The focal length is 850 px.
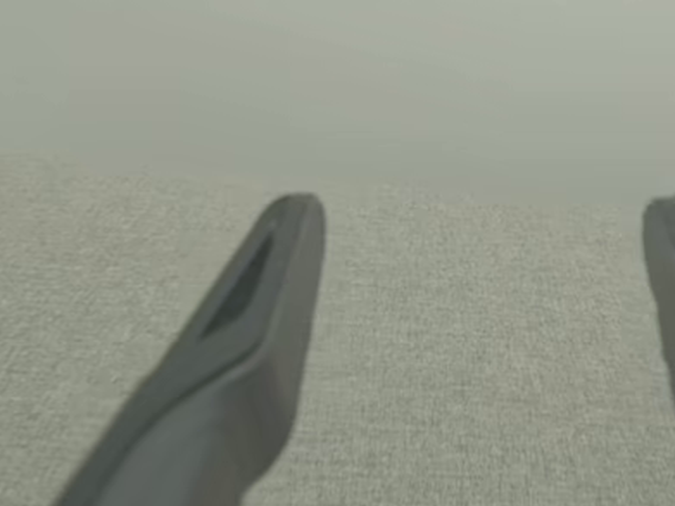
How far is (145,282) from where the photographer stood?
14.02 inches

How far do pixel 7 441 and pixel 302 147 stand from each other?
1.647 ft

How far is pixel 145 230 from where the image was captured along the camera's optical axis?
397 millimetres

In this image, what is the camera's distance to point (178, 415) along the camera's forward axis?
0.079 meters

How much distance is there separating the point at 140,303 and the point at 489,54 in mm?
433

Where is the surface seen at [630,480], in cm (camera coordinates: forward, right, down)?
(26.1, 9.2, 7.2)

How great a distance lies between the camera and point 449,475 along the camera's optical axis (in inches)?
10.43

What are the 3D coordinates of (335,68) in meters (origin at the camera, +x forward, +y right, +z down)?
(0.713, -0.001, -0.155)

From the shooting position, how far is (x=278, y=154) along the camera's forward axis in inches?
30.05

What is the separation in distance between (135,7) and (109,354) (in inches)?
18.41

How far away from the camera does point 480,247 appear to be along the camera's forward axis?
1.267 ft

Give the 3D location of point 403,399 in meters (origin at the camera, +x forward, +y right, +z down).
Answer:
(0.295, 0.023, 0.050)

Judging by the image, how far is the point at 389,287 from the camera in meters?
0.355

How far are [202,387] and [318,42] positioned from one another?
2.127 feet

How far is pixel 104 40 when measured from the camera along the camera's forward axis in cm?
73.3

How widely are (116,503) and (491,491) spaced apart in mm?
205

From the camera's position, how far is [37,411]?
29.3cm
